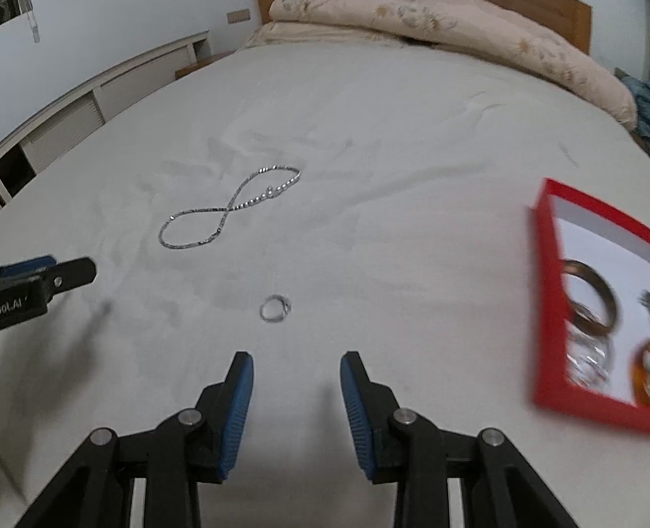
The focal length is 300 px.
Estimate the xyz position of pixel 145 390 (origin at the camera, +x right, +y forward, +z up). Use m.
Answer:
(-0.112, 0.153, -0.079)

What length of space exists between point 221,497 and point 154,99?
36.18 inches

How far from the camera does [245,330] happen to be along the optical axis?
0.595 feet

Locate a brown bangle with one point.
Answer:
[590, 301]

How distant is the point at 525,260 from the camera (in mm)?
207

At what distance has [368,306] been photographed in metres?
0.188

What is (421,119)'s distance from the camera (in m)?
0.389

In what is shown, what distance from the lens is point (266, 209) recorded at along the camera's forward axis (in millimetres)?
259

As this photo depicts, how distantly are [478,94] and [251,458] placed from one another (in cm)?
69.9

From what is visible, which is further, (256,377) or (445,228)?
(445,228)

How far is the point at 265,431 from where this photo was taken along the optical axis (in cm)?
13.9

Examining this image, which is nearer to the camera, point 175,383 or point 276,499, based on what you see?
point 276,499

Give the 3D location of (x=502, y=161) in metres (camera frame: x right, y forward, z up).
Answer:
(0.219, 0.311, 0.127)

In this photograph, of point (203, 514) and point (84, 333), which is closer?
point (203, 514)

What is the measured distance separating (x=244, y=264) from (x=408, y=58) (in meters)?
0.889

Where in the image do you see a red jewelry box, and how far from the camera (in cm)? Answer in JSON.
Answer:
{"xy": [543, 294], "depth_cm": 18.2}

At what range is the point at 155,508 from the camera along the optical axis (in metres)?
0.040

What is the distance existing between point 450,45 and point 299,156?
1073 mm

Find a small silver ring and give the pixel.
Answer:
(276, 307)

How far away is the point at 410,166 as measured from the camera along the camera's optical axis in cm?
29.7
